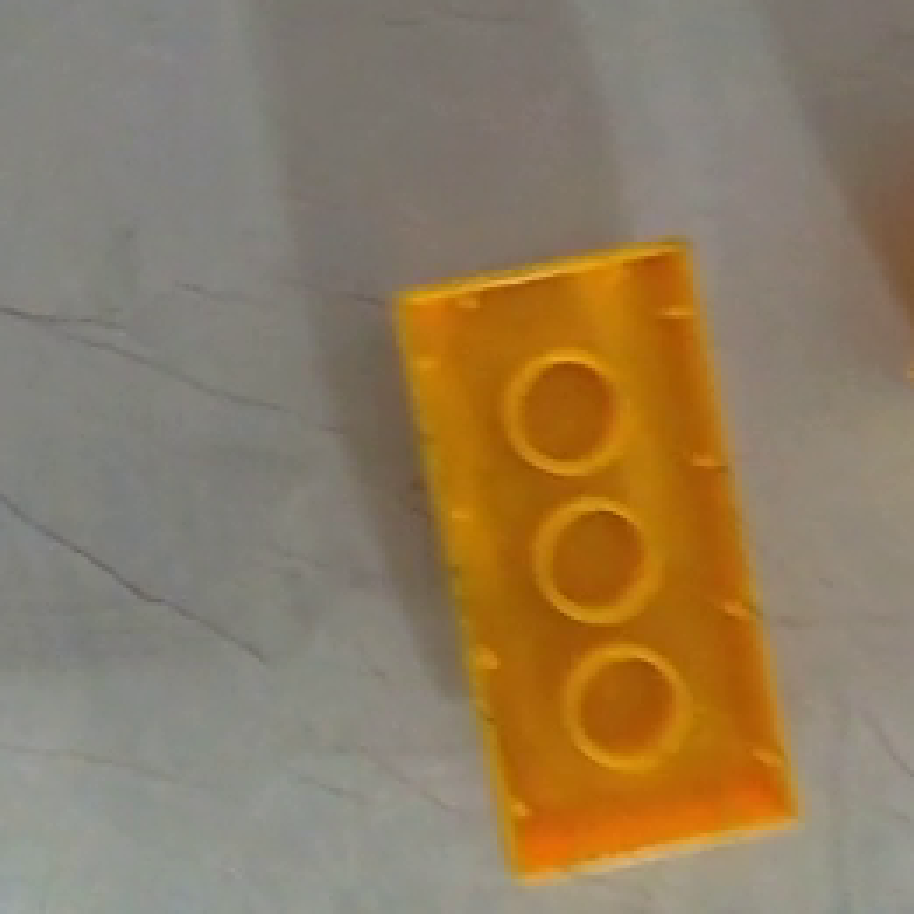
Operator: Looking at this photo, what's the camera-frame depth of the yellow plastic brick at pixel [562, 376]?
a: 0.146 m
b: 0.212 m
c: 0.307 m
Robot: a
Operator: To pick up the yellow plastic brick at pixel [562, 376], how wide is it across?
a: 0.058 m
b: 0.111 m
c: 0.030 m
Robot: c
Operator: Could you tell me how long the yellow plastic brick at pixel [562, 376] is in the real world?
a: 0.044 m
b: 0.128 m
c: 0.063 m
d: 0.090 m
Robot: c
